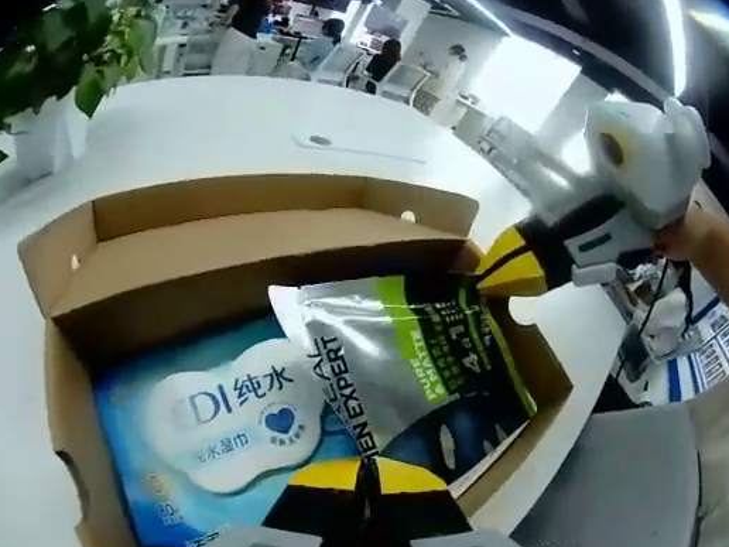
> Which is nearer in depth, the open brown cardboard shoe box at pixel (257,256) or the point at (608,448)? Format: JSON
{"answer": "open brown cardboard shoe box at pixel (257,256)"}
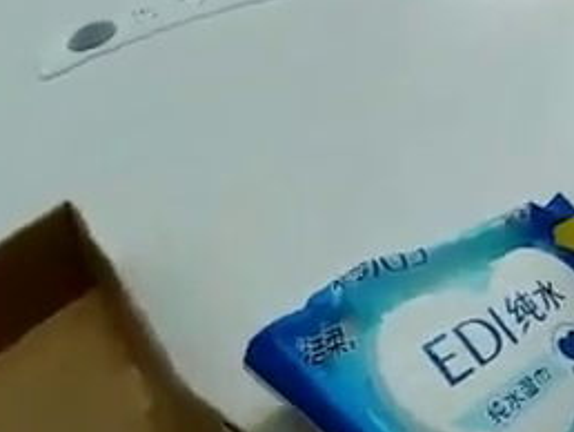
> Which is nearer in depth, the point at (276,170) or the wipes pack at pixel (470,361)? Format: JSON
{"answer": "wipes pack at pixel (470,361)"}
